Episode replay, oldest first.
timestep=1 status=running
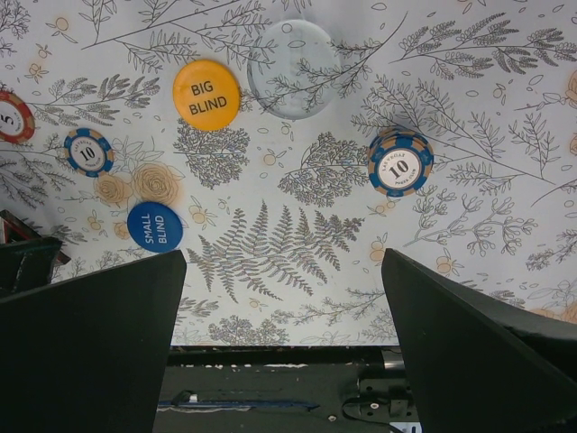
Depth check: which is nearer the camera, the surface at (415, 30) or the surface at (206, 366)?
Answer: The surface at (415, 30).
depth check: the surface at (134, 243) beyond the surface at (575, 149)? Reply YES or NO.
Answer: YES.
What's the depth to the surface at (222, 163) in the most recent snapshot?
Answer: 27.7cm.
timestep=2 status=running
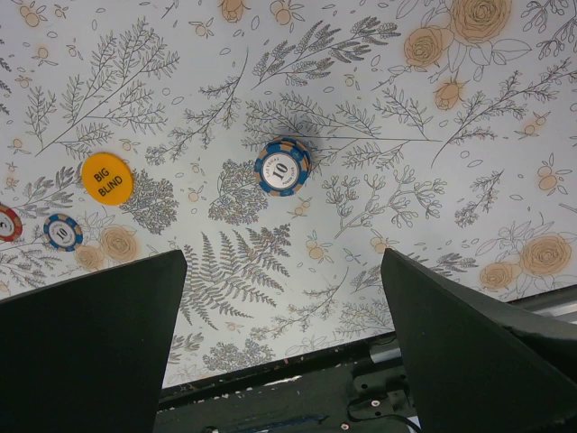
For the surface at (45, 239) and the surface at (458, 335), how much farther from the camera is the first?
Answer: 26.9cm.
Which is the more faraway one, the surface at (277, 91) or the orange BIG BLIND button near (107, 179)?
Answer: The orange BIG BLIND button near (107, 179).
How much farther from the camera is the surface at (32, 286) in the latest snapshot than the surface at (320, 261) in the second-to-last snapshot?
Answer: 7.3cm.
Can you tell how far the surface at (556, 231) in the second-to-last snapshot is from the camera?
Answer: 27.7cm.
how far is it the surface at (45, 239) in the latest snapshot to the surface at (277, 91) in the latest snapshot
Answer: 27.9cm.
